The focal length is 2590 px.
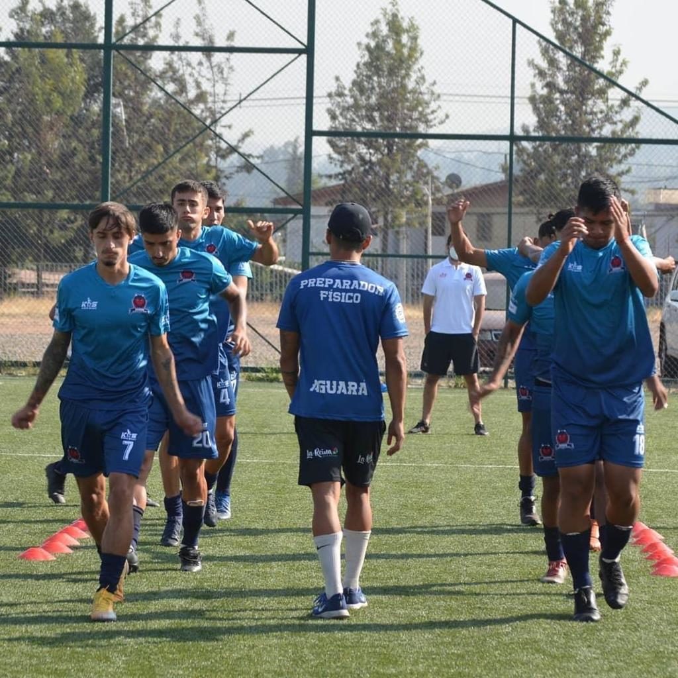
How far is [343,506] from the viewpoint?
705 inches

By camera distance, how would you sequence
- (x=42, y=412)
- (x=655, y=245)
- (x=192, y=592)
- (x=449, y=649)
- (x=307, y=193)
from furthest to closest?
(x=655, y=245), (x=307, y=193), (x=42, y=412), (x=192, y=592), (x=449, y=649)

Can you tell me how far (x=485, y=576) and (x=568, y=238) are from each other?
306 cm

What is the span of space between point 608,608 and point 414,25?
26181mm

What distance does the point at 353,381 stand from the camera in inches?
468

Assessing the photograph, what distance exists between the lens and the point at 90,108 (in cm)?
4141

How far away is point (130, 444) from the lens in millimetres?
11898

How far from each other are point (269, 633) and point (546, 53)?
26.6 metres

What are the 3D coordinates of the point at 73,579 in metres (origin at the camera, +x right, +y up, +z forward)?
(-1.36, -1.23, 13.34)

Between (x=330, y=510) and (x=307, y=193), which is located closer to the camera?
(x=330, y=510)

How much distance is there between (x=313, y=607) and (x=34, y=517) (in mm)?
5338

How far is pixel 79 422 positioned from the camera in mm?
11992

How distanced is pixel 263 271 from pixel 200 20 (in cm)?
496

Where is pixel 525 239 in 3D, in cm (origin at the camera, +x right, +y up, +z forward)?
(107, 57, 1491)

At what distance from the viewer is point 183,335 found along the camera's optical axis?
14.0 meters

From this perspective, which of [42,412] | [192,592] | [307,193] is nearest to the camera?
[192,592]

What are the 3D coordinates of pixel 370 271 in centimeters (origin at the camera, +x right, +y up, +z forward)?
(15, 32, 1225)

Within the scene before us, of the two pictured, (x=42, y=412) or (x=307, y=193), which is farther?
(x=307, y=193)

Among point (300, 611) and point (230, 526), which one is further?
point (230, 526)

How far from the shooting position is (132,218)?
1216 centimetres

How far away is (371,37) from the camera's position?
1510 inches

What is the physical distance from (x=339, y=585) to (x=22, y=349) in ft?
88.4

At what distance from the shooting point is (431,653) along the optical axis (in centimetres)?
1052
